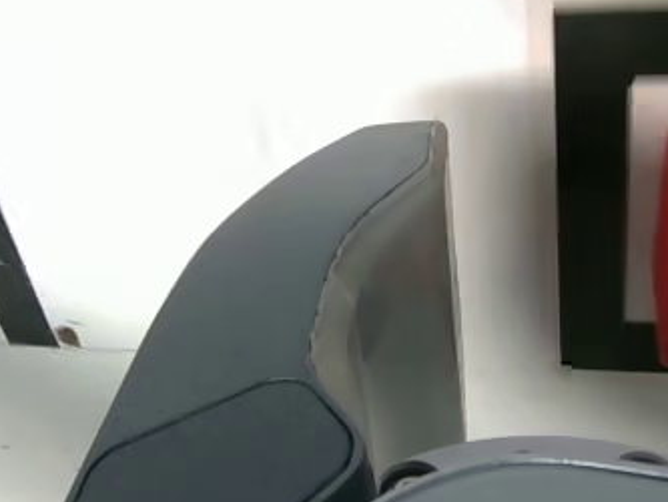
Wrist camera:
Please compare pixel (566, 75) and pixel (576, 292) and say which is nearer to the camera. pixel (566, 75)
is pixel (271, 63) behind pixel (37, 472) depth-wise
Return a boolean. false
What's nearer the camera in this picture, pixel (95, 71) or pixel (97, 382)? pixel (95, 71)
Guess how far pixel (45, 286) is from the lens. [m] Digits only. 0.269
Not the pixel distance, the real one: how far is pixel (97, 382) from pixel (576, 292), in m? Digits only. 0.170
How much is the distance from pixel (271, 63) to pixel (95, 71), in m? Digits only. 0.051
